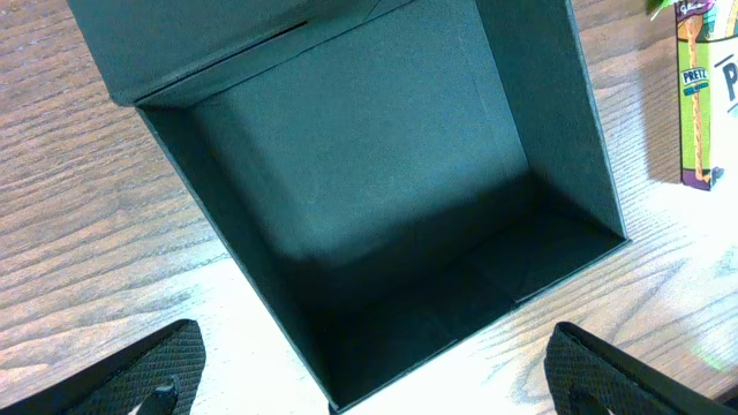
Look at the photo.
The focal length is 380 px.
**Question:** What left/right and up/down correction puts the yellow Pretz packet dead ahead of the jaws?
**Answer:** right by 245 mm, up by 28 mm

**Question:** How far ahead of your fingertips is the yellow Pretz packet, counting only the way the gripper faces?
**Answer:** approx. 209 mm

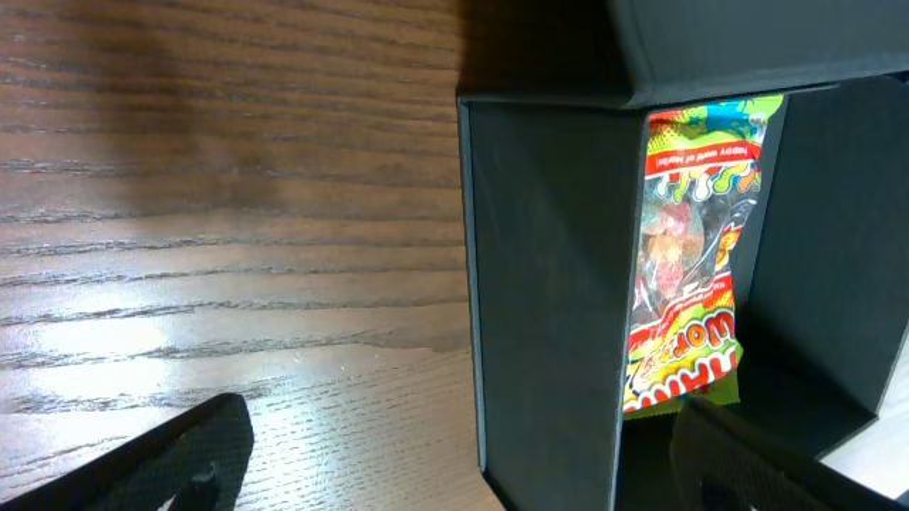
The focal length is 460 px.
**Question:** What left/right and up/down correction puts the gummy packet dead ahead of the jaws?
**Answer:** right by 105 mm, up by 18 mm

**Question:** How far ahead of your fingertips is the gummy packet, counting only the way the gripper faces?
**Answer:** approx. 121 mm

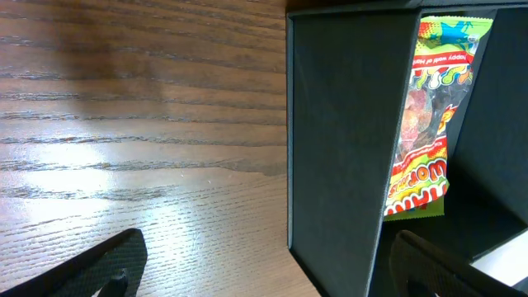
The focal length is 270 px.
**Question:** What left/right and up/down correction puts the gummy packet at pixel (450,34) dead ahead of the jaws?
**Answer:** right by 125 mm, up by 63 mm

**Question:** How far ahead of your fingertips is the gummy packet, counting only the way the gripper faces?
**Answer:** approx. 125 mm

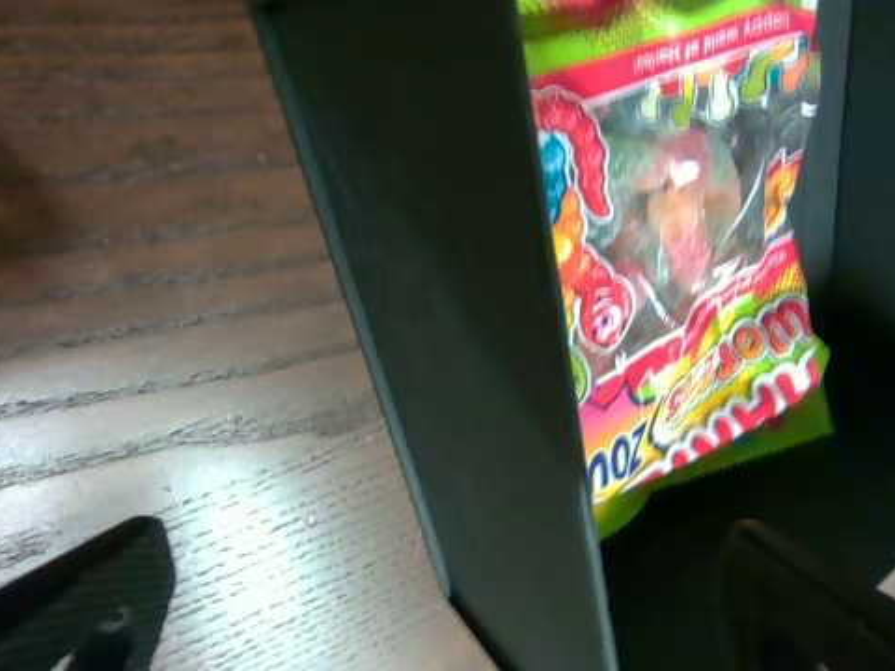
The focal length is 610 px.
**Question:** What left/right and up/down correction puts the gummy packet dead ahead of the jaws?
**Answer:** right by 58 mm, up by 61 mm

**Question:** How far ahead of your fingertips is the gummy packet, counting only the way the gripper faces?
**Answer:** approx. 88 mm

